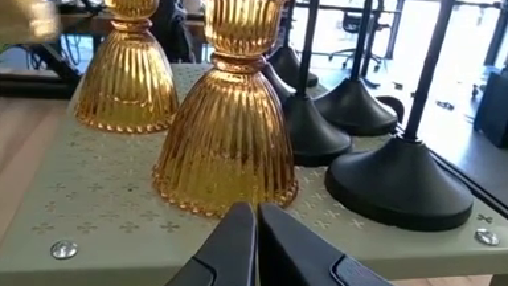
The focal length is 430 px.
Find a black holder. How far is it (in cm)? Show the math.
Pixel: (349, 107)
Opposite edges: (333, 89), (379, 135)
Size in the image = sqrt((379 - 333)^2 + (135 - 89)^2) = 65 px
Actual size ≈ 4.5 cm
Depth = focal length * actual size / size in the image = 430 * 4.5 / 65 = 29.8 cm
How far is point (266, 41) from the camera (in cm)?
18.0
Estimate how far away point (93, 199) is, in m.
0.187
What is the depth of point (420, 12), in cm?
421.9
